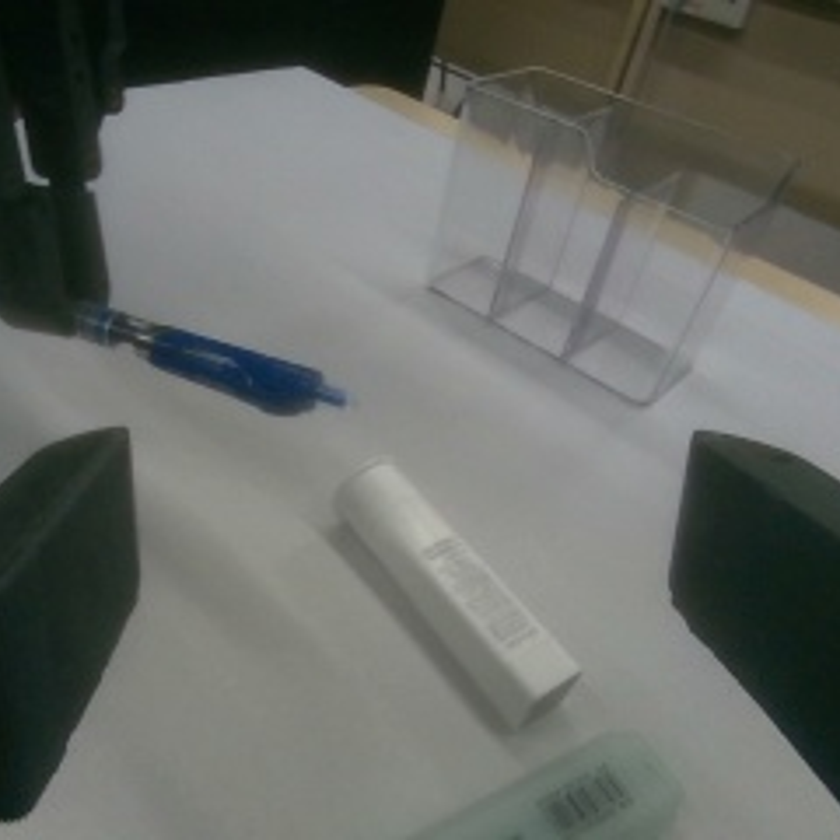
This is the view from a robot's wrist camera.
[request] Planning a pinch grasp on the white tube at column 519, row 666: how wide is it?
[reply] 0.024 metres.
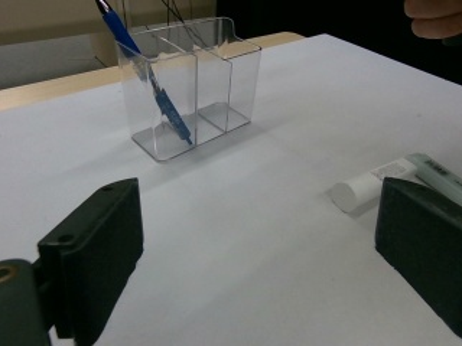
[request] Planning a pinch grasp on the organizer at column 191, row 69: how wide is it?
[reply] 0.133 metres.
